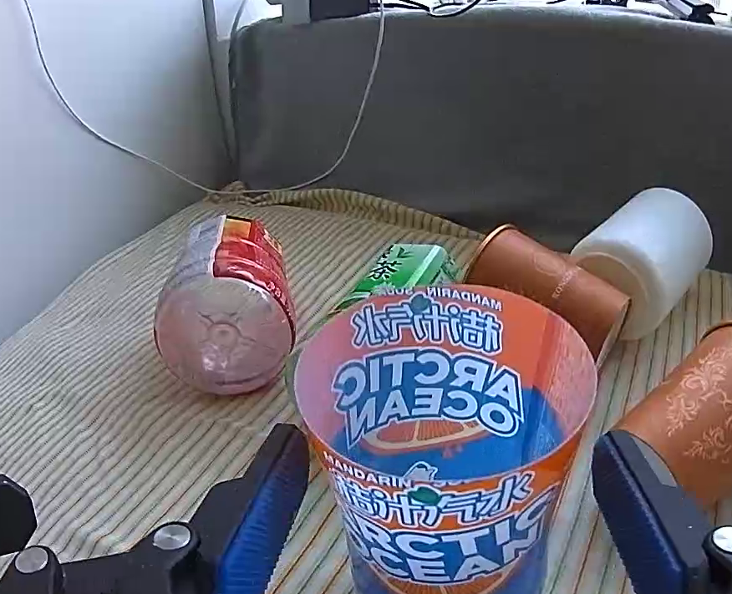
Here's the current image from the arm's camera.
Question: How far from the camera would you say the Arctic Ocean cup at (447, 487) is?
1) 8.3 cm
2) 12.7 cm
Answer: 1) 8.3 cm

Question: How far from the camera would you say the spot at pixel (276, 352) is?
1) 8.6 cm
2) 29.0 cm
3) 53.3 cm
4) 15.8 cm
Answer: 2) 29.0 cm

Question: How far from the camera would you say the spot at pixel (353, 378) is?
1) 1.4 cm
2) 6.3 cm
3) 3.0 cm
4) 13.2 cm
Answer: 4) 13.2 cm

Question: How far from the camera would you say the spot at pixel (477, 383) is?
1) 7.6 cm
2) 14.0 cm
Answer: 2) 14.0 cm

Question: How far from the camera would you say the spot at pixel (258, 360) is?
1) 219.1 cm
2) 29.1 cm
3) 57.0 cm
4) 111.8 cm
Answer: 2) 29.1 cm

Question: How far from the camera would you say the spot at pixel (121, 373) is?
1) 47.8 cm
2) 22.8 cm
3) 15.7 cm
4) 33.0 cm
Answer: 4) 33.0 cm

